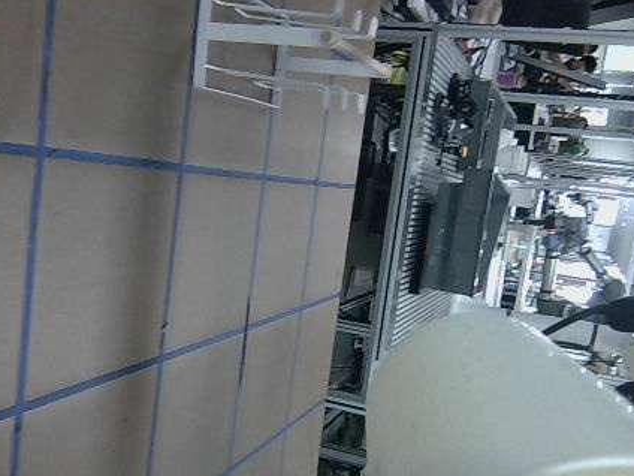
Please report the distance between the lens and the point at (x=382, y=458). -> Its depth is about 14.6 cm.
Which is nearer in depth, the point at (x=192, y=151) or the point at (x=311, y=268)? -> The point at (x=192, y=151), by the look of it.
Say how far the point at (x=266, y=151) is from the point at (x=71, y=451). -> It's about 53.9 cm.
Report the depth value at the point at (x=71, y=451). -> I'd say 77.4 cm.
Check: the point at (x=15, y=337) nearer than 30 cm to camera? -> no
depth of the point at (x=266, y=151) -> Its depth is about 110.4 cm.
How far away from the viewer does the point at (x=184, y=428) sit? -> Around 100.2 cm.
